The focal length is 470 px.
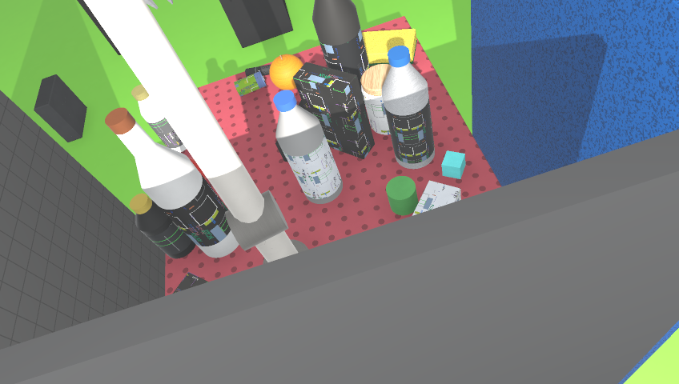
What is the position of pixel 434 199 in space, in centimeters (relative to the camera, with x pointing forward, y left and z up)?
(71.0, -14.3, -1.1)

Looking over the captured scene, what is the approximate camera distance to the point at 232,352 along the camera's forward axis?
0.244 m

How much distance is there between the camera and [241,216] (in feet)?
1.916

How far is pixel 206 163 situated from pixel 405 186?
0.325 metres

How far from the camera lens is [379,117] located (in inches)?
32.14

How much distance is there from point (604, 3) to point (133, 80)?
2211mm

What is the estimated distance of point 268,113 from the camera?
0.967m

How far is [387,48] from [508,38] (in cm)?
23.7

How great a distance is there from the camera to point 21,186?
95.4 centimetres

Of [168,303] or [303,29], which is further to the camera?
[303,29]

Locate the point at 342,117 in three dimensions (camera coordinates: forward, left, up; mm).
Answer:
(765, -5, 122)

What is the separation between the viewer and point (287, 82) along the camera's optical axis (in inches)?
37.44

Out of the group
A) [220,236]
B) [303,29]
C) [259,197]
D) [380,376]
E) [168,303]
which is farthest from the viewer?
[303,29]

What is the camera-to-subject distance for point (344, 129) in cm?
79.1

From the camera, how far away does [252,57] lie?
2.201m

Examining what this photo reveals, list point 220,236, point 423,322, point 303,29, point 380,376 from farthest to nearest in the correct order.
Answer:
point 303,29 > point 220,236 > point 380,376 > point 423,322

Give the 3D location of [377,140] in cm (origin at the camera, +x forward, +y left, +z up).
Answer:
(85.6, -6.9, 9.4)

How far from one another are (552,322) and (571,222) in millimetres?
139

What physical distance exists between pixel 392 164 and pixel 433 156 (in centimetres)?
7.1

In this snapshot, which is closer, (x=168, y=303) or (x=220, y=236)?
(x=168, y=303)

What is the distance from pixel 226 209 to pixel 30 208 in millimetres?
491

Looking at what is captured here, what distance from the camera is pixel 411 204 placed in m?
0.734

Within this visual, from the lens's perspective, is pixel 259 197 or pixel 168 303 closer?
pixel 168 303
